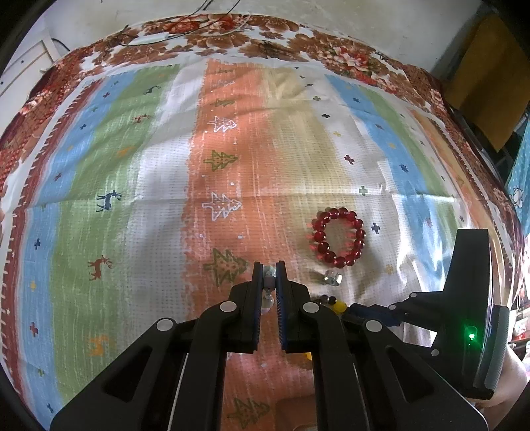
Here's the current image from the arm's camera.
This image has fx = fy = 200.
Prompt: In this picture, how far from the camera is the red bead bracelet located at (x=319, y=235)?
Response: 22.0 centimeters

